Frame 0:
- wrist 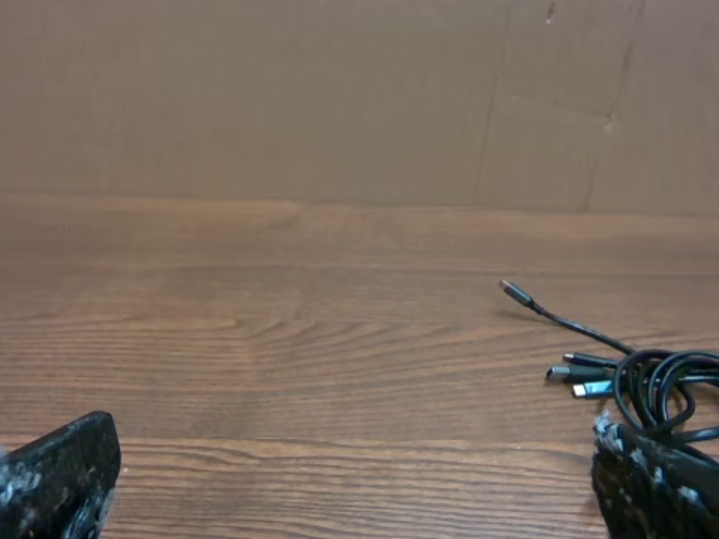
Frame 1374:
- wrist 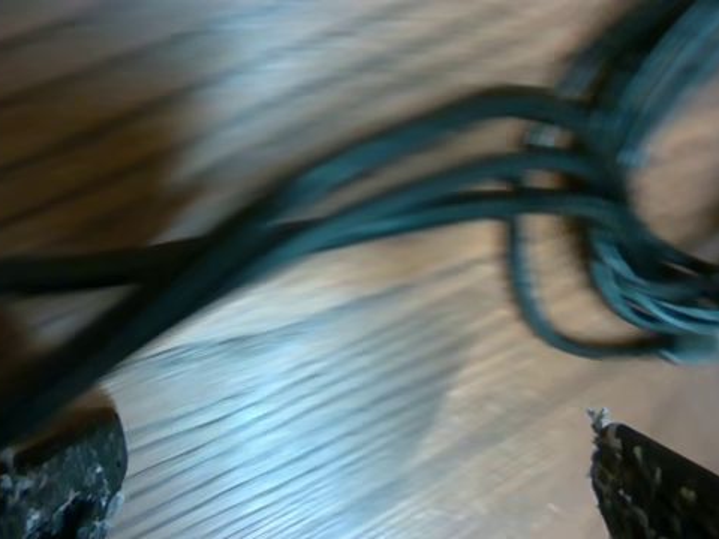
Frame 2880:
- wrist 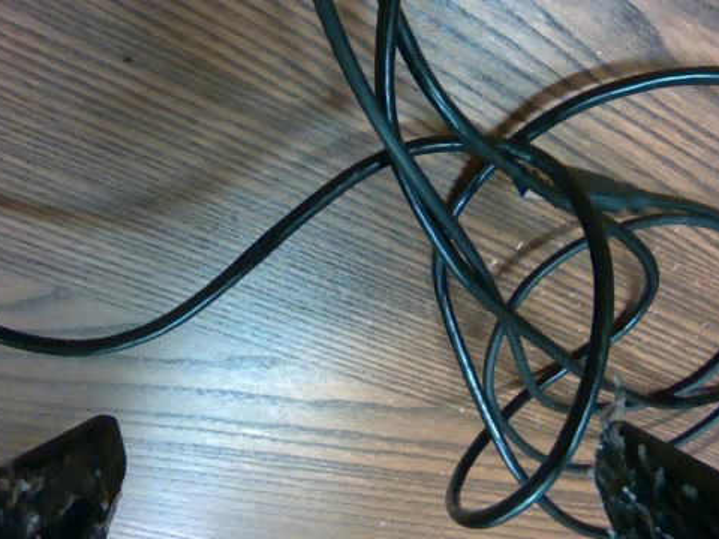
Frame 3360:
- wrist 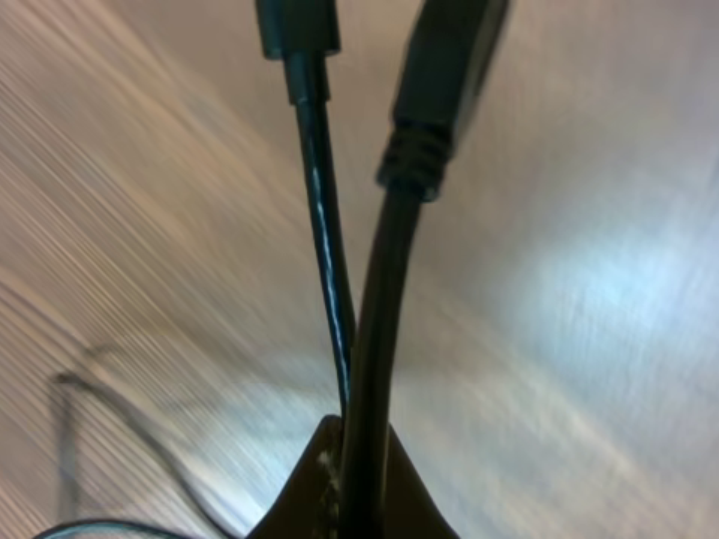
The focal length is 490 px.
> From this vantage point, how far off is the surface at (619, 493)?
About 8.9 inches.
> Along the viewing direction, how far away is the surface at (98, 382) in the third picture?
About 7.5 inches.
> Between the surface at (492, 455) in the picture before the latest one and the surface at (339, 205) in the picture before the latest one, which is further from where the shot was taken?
The surface at (492, 455) in the picture before the latest one.
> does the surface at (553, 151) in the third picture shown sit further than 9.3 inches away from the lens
No.
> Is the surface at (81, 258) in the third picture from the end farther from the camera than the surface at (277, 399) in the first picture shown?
No.
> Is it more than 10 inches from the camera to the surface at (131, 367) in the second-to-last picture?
No.
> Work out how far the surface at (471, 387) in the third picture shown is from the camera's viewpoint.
About 7.4 inches.
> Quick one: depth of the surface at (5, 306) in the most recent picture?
About 11.9 inches.
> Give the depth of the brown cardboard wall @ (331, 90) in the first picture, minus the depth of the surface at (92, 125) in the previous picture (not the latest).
15.9 inches.
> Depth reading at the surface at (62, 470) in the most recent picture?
About 12.1 inches.
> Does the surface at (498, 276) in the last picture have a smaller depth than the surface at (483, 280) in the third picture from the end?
No.
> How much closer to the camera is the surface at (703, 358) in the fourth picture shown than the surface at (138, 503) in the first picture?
1.8 inches.
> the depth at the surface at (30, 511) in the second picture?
About 2.8 inches.
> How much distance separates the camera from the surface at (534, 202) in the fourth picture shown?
About 8.7 inches.
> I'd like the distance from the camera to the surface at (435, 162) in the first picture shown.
About 23.3 inches.
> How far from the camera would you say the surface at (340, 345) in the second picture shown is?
About 4.5 inches.
